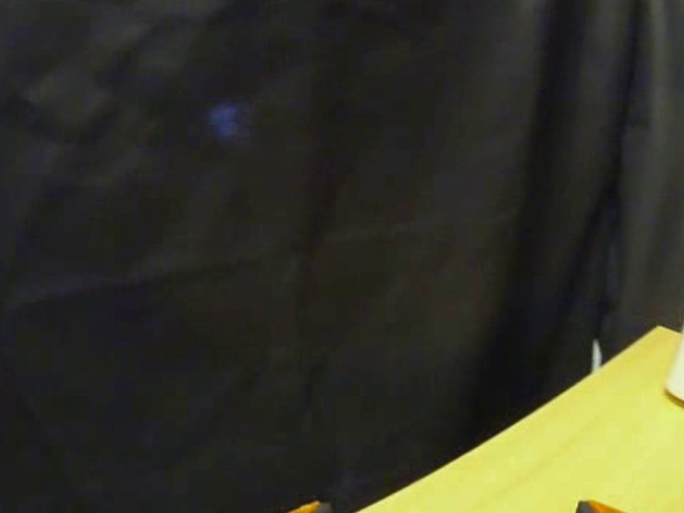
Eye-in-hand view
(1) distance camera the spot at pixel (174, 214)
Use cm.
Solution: 45.4 centimetres
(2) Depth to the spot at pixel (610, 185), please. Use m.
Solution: 0.757 metres
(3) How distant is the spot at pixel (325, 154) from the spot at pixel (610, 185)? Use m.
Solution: 0.541 metres
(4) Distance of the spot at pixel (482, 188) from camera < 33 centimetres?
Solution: no
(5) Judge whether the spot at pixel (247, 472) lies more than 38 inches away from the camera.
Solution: no
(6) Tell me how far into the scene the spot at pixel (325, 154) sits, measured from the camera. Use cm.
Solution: 50.6 centimetres
